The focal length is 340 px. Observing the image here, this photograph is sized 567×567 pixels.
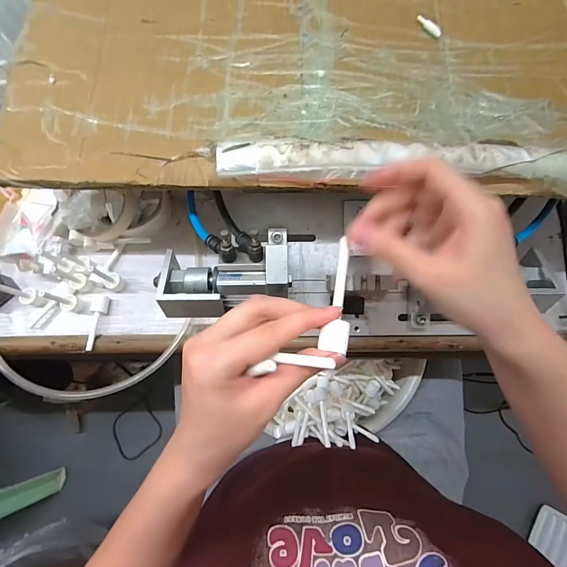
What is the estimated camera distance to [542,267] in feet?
1.09

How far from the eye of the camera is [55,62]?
325mm

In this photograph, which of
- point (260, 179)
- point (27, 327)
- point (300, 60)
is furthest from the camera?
point (27, 327)

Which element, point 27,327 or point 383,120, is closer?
point 383,120

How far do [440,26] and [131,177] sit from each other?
33.3cm

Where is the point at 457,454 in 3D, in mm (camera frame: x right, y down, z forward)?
(257, 253, 493)

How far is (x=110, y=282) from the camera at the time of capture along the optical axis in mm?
397

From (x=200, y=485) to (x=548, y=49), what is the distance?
0.48 meters

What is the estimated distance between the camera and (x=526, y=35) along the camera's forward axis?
33.0 cm

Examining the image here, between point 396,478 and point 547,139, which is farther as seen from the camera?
point 396,478

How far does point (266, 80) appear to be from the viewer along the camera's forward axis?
0.32 meters

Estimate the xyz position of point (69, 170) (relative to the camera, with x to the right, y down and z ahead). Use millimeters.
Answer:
(-191, -101, 301)

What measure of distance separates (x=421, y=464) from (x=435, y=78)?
0.47 metres

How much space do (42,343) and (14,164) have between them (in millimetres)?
201

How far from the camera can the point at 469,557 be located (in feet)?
0.79

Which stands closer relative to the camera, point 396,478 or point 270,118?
point 270,118

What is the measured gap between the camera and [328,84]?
1.027 feet

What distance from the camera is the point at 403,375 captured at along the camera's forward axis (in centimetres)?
57.1

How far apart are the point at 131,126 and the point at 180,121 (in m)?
0.05

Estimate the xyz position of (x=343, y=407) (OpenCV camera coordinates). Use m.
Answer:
(0.088, 0.182, 0.492)

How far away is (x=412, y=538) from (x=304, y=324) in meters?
0.17

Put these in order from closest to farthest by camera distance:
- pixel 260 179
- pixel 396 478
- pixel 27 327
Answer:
pixel 260 179 < pixel 396 478 < pixel 27 327

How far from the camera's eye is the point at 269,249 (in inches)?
12.10
